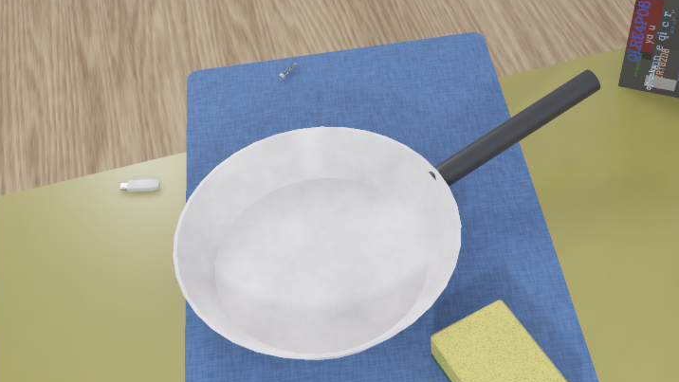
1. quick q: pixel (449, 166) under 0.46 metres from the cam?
No.
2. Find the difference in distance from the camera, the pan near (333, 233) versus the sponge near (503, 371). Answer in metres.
Estimated 0.129 metres.
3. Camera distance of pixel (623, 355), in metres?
Close to 0.689 metres.
